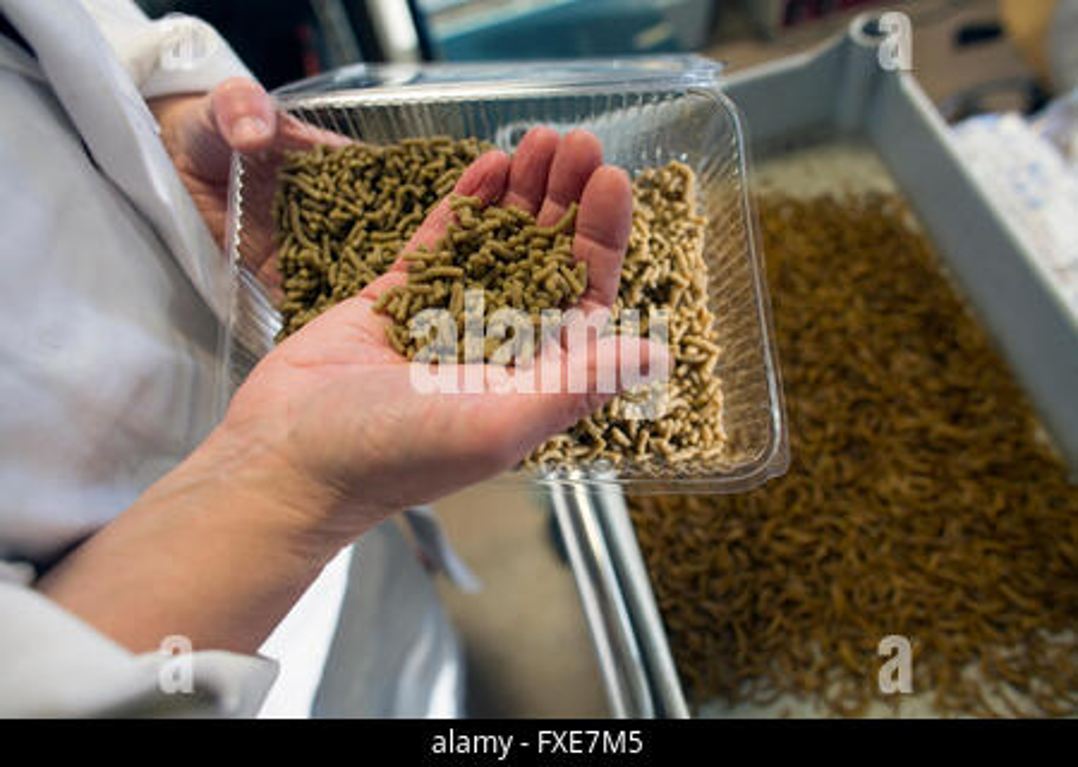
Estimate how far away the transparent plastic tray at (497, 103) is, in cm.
30.2
